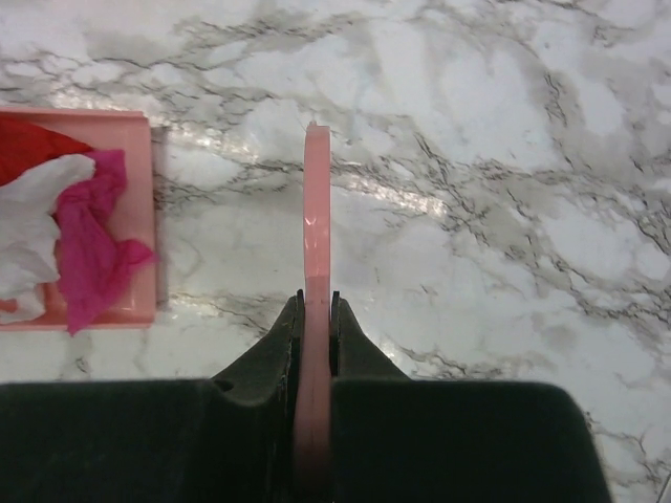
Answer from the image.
Query: Work out whether the spot at 574,267 or the scraper at 316,210 is the more distant one. Tell me briefly.
Result: That's the spot at 574,267.
Query: For the log: distance between the spot at 566,149 and the spot at 434,134? Tell me briefly.
Result: Just about 10 cm.
Query: How far back from the lens is the spot at 566,149? Tell me briefly.
Result: Around 30 cm.
